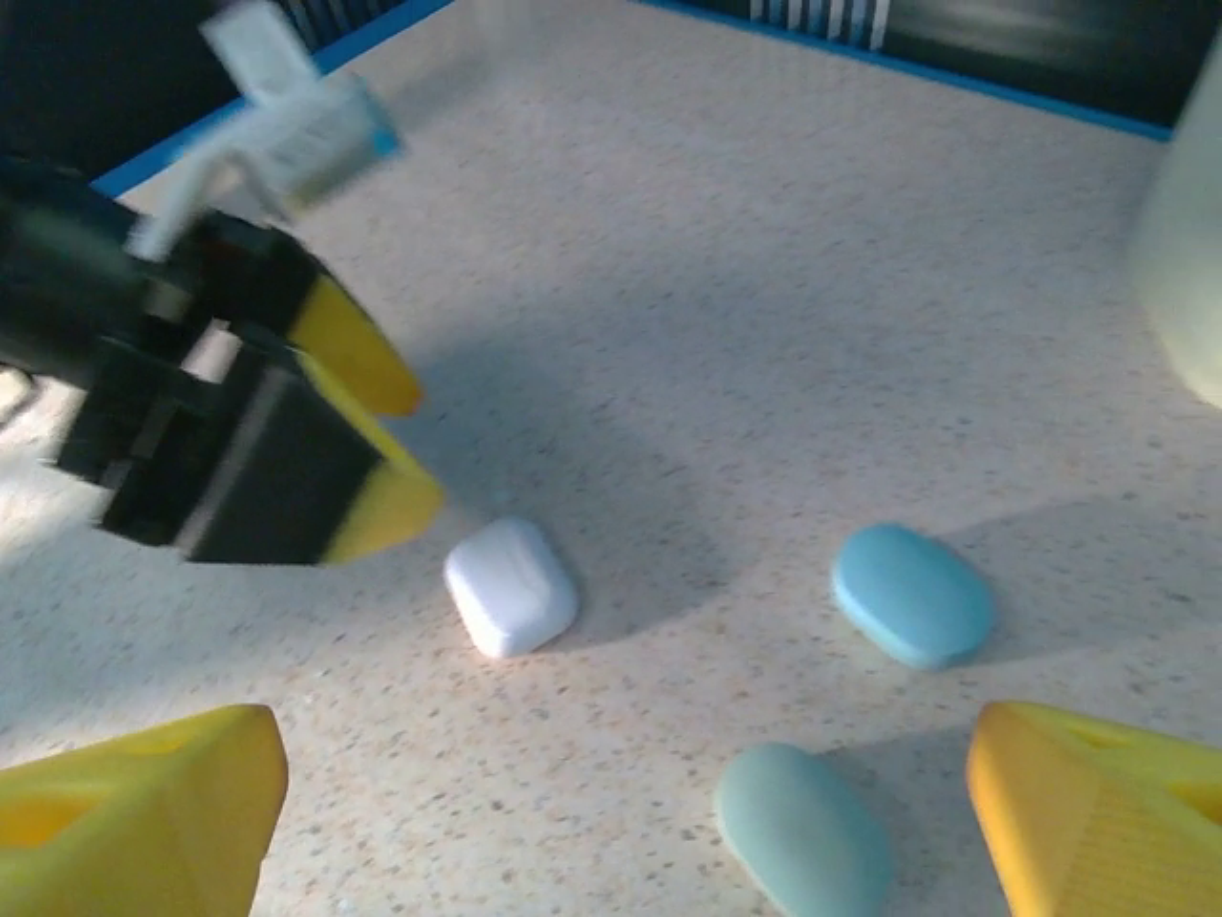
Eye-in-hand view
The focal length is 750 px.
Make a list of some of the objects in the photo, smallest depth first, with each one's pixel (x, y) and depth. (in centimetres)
1. blue oval soap: [806, 839], 23.2 cm
2. blue oval soap: [915, 598], 27.2 cm
3. white rectangular soap: [512, 597], 30.2 cm

